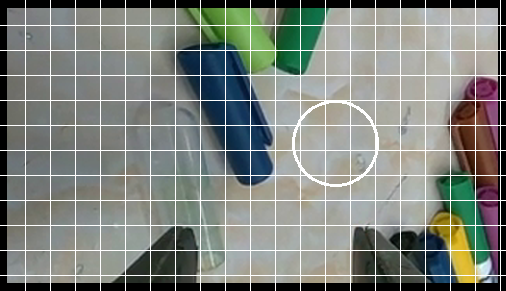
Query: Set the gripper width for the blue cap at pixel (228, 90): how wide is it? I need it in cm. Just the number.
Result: 1.4
